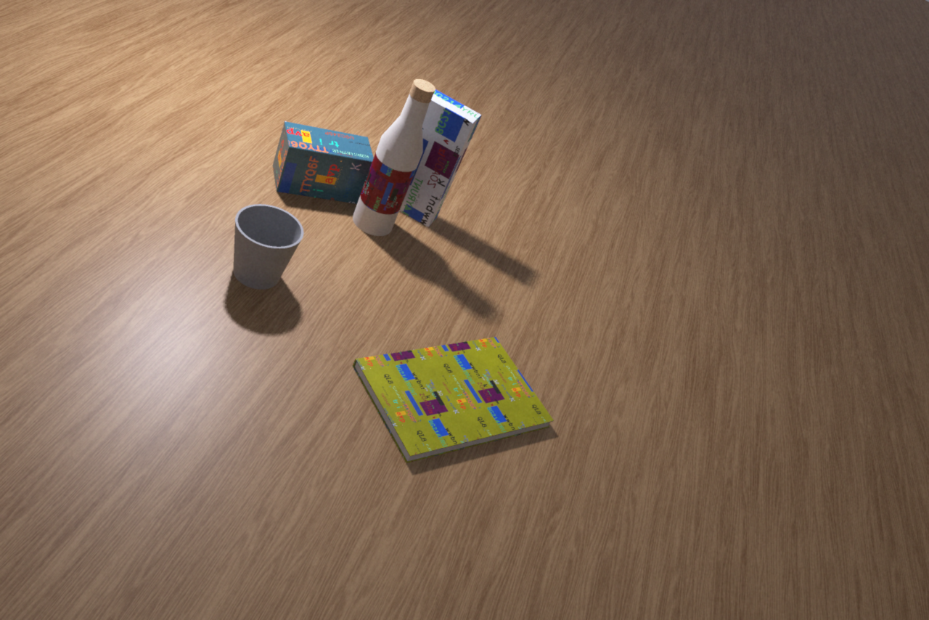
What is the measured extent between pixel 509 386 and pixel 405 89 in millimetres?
743

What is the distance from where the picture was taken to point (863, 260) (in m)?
1.776

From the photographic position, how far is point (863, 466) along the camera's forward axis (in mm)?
1237

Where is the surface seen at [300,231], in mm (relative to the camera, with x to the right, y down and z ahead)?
(-201, -96, 1025)

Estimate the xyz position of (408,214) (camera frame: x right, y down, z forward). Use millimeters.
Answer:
(-85, -145, 1270)

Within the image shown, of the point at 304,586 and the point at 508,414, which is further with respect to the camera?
the point at 508,414

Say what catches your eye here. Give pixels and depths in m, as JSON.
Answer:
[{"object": "cup", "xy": [260, 258], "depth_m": 0.992}, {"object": "box", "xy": [321, 162], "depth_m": 1.178}]

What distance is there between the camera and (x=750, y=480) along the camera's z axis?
44.00 inches

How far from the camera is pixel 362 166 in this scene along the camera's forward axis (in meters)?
1.199

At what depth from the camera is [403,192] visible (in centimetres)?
116.8

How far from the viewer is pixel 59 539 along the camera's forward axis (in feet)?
2.369

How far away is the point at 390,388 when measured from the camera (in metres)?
0.977

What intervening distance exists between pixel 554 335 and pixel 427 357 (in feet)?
0.755

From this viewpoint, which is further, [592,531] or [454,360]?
[454,360]

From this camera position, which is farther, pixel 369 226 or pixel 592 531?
pixel 369 226

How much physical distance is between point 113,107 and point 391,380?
598 mm

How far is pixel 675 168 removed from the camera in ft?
5.793

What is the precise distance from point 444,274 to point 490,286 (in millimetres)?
71
